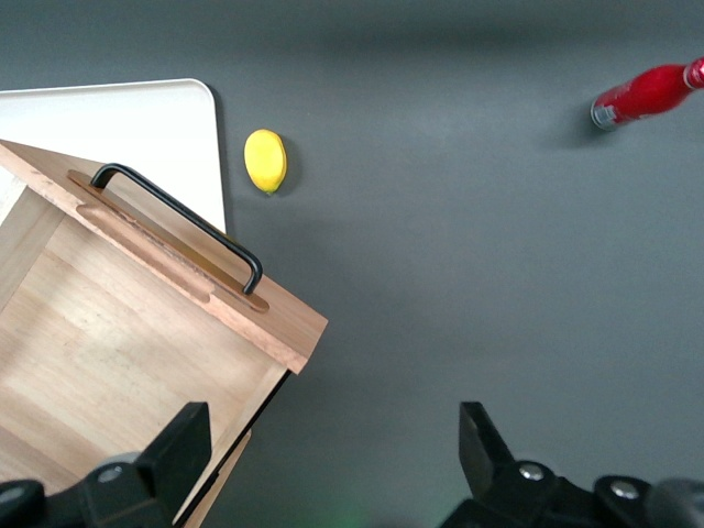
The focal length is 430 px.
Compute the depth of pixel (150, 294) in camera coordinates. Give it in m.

About 0.36 m from the camera.

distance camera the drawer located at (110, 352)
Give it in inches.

Estimated at 15 in.

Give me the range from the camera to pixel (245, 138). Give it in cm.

That's 61 cm.

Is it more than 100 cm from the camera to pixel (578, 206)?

No.

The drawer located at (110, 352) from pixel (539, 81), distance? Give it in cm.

About 62 cm.

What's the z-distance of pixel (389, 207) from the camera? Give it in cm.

Close to 62 cm.

